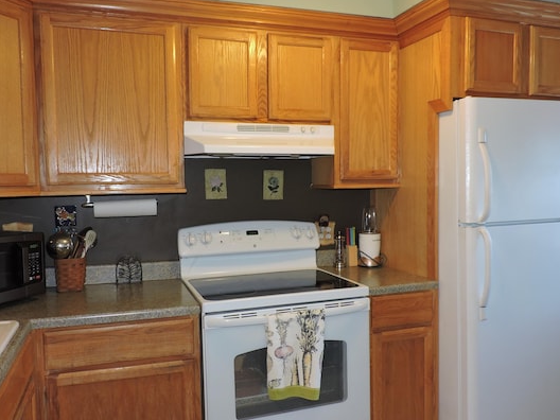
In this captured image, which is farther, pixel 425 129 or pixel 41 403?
pixel 425 129

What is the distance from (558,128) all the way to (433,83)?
616 mm

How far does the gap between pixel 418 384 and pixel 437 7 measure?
1.78 metres

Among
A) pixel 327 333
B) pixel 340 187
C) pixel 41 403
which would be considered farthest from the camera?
pixel 340 187

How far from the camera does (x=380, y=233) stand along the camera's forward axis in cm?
279

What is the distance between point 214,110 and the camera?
2.27 meters

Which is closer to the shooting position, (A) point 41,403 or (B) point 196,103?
(A) point 41,403

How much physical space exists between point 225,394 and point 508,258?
139cm

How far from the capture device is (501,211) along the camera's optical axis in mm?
2180

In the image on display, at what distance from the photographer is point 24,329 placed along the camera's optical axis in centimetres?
166

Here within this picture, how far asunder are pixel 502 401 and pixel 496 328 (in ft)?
1.15

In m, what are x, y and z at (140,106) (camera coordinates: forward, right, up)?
(2.17, -0.63, 0.47)

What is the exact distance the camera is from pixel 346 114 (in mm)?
2479

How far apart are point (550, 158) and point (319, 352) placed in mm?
1399

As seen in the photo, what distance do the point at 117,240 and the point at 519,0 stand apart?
2262 millimetres

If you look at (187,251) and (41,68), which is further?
(187,251)

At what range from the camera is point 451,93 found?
2.21 metres

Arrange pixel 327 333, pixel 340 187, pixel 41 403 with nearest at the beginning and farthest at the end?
1. pixel 41 403
2. pixel 327 333
3. pixel 340 187

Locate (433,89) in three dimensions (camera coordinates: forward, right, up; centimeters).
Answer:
(231, 72, 57)

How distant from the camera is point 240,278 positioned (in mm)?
2439

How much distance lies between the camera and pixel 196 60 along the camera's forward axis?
2.24 m

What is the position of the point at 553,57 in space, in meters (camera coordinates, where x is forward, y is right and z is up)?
(2.41, 1.34, 0.75)

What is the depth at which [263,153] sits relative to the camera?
7.37 feet
